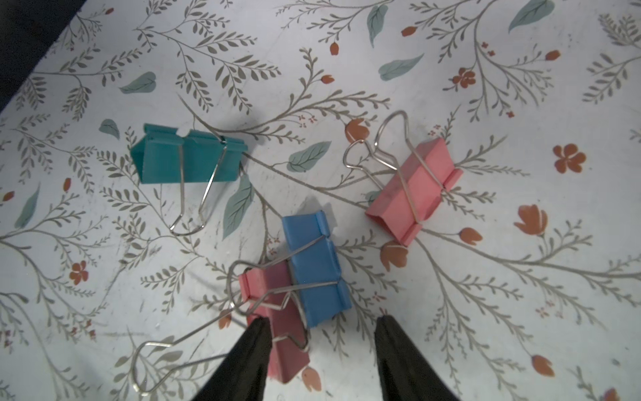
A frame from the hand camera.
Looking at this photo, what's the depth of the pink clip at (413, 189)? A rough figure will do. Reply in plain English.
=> The pink clip at (413, 189) is at a depth of 12 centimetres.
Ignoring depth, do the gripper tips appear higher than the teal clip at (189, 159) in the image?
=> No.
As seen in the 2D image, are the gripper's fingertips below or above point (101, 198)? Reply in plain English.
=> The gripper's fingertips appear below point (101, 198) in the 2D image.
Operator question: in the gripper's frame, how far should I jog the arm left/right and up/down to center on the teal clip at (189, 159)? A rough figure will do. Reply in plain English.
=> The alignment correction needed for the teal clip at (189, 159) in the tool frame is 7 centimetres left and 5 centimetres up.
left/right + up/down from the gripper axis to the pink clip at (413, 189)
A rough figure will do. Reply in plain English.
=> To center the pink clip at (413, 189) on the tool axis, the gripper moves 5 centimetres right and 4 centimetres up.
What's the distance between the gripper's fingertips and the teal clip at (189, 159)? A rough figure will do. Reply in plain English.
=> Measured at the fingertips, my distance to the teal clip at (189, 159) is 10 centimetres.
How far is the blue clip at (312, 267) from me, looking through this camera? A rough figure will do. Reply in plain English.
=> Looking through the camera, the blue clip at (312, 267) is about 11 centimetres away.
